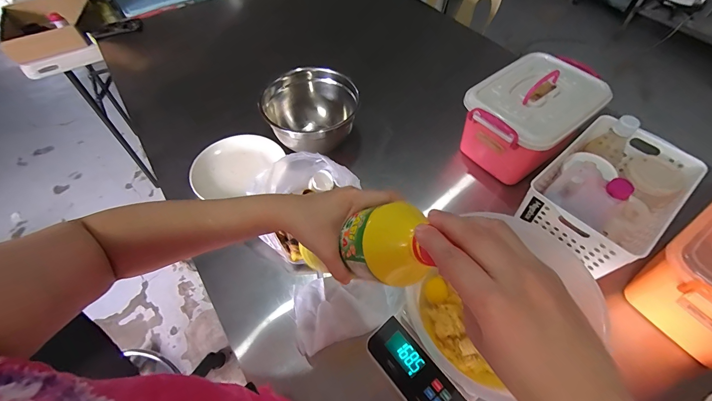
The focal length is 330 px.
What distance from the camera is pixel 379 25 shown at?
159.1 centimetres

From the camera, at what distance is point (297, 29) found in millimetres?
1483

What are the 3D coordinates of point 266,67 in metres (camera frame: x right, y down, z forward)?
(-0.433, -0.642, 1.581)

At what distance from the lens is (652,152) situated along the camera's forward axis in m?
0.59

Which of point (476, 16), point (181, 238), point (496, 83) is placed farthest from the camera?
point (476, 16)

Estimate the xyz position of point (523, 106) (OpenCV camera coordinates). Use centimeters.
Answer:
(31.6, -17.7, 61.9)

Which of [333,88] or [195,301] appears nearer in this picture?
[333,88]

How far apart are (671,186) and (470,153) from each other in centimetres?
33.7

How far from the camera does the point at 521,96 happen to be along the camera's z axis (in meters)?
0.64

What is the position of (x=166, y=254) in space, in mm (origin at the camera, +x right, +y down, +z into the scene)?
(-191, 55, 330)

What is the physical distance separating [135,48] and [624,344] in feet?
5.00

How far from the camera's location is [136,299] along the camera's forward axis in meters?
1.32

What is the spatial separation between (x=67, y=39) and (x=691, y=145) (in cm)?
317.6

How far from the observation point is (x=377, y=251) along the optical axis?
11.30 inches

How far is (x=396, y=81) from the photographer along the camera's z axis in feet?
5.95

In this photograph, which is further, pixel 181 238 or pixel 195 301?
pixel 195 301

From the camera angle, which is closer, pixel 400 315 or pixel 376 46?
pixel 400 315

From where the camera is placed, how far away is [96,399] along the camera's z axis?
0.20 m

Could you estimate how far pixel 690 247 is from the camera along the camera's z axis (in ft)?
1.49

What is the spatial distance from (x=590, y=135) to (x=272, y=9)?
4.173 ft

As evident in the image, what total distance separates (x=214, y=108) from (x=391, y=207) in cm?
177.3

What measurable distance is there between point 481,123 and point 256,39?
1.18 metres

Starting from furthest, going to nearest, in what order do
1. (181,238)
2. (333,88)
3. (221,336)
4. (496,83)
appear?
(221,336) → (333,88) → (496,83) → (181,238)
